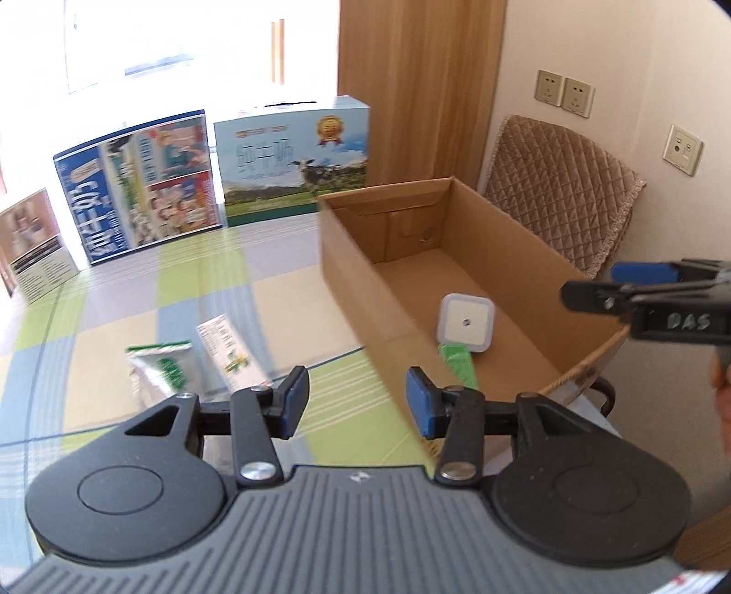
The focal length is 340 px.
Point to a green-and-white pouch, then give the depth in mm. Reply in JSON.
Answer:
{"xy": [162, 368], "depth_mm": 314}

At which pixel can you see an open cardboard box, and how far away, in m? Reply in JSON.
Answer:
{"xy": [352, 270], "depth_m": 0.359}

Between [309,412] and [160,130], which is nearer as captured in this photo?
[309,412]

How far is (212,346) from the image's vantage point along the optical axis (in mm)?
359

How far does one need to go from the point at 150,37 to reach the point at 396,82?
4.335 ft

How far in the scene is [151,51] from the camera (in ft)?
3.550

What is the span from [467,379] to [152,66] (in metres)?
1.786

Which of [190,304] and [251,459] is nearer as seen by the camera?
[251,459]

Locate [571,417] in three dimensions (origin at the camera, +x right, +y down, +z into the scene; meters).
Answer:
(0.058, 0.035, 0.075)

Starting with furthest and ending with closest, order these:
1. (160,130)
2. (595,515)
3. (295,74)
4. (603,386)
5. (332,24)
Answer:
(295,74) → (332,24) → (160,130) → (603,386) → (595,515)

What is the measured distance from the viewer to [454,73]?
72.1 centimetres

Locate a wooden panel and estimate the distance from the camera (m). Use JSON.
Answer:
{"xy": [411, 92], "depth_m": 0.707}

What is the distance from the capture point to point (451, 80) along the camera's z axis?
73.0 cm

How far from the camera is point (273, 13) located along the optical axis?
790 mm

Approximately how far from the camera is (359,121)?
0.548 m

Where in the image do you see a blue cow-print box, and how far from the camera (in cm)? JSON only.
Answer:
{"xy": [293, 160], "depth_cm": 55.5}

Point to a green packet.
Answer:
(459, 364)

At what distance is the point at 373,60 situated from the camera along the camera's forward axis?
24.22 inches

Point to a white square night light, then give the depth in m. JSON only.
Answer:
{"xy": [466, 329], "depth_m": 0.381}

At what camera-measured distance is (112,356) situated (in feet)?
1.177

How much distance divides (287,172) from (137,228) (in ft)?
0.942

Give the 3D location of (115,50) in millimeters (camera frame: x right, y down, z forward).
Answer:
(-1094, -1079, 931)

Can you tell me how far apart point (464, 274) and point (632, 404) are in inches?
27.16
